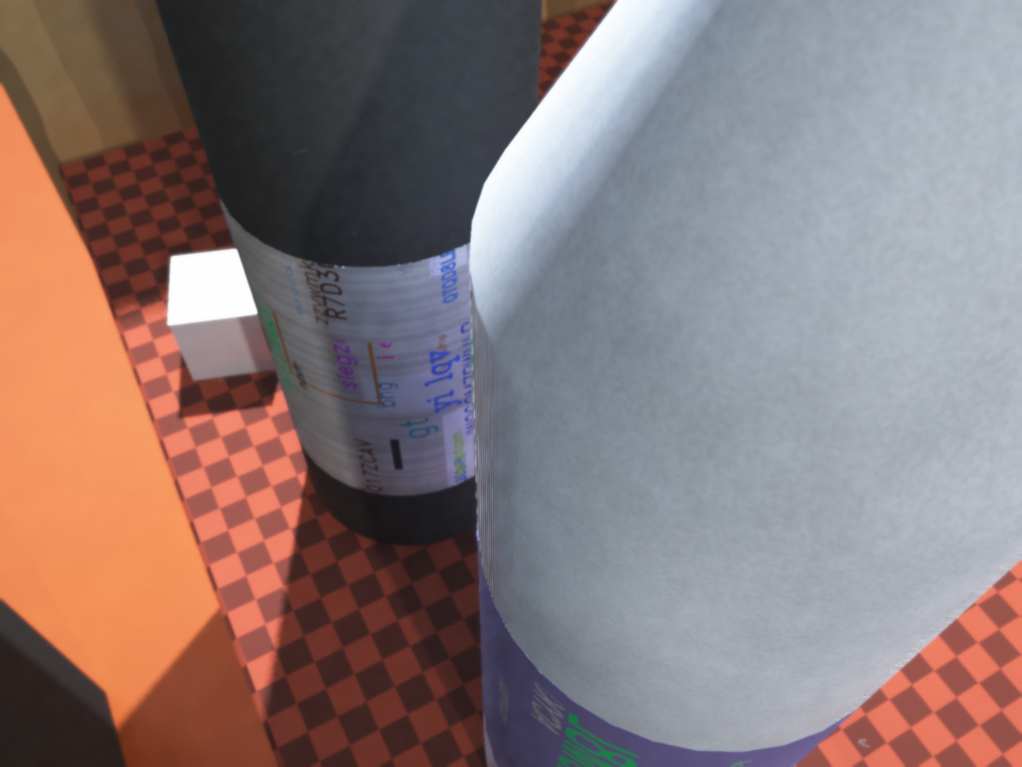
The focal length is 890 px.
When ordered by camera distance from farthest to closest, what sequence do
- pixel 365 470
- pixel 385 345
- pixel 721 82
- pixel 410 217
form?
pixel 365 470
pixel 385 345
pixel 410 217
pixel 721 82

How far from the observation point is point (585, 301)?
3.75 inches

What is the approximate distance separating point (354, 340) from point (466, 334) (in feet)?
0.10

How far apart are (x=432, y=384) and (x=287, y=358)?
4.5 cm

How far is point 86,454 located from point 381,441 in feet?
3.11

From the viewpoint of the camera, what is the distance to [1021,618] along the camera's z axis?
333mm

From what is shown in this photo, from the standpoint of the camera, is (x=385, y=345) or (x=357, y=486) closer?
(x=385, y=345)

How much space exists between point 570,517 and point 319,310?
0.14 m

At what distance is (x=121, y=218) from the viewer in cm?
45.0

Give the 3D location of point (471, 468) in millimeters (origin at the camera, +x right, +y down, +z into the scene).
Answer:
(-14, 30, 314)

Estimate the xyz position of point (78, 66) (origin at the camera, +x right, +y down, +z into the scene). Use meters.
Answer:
(-0.239, -0.175, 0.493)

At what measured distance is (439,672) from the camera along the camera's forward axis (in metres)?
0.32

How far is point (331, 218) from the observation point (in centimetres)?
20.8

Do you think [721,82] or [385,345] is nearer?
[721,82]

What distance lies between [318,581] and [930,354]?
28.8 centimetres

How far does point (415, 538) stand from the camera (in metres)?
0.34

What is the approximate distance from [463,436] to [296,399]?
5.5cm

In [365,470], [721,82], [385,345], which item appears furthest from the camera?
[365,470]

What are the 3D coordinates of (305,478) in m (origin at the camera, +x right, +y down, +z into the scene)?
(-0.083, 0.039, 0.363)

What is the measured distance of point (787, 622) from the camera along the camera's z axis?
10.7cm

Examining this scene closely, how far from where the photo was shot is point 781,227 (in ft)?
0.26

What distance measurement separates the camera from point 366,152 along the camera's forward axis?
0.19 metres

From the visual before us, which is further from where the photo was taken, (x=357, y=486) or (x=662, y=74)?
(x=357, y=486)
